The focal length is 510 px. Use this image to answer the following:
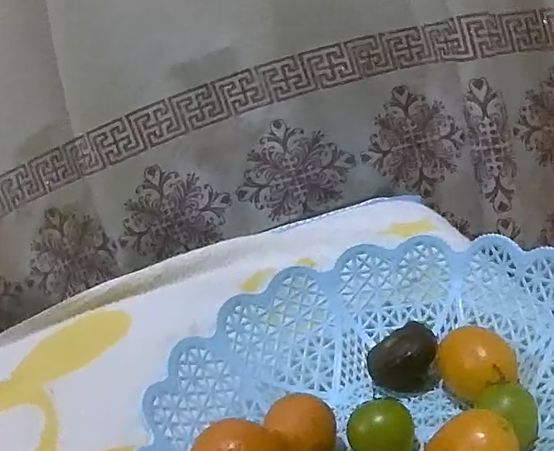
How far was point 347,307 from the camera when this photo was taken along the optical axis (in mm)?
295

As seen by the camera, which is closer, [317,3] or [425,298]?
[425,298]

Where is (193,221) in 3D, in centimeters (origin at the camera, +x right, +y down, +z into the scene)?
(-10.6, -0.8, 63.7)

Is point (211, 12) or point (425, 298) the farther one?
point (211, 12)

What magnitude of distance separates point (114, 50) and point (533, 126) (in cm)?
50.5

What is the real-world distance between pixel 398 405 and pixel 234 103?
0.469m

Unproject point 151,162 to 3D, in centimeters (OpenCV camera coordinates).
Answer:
(-15.4, -8.1, 60.5)

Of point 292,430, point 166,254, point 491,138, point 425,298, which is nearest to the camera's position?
point 292,430

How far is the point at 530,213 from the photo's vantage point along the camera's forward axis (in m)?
0.550

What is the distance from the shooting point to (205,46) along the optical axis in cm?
57.5

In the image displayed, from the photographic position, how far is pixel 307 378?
0.897 feet

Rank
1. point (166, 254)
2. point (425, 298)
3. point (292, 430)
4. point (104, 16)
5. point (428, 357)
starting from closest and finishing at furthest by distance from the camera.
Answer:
point (292, 430), point (428, 357), point (425, 298), point (104, 16), point (166, 254)

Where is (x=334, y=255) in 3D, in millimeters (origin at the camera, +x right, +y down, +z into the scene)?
(49, 25, 428)

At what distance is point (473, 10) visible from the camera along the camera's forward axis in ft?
1.557

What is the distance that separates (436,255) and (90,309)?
1.406 ft

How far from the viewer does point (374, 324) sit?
28.8 cm

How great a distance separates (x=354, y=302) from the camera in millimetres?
295

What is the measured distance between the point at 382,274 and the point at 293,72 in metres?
0.358

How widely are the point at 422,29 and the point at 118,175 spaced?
40.0cm

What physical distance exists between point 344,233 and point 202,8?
324 millimetres

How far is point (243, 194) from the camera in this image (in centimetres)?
63.9

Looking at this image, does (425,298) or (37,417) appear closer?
(425,298)

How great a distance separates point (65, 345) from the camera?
49.6 cm
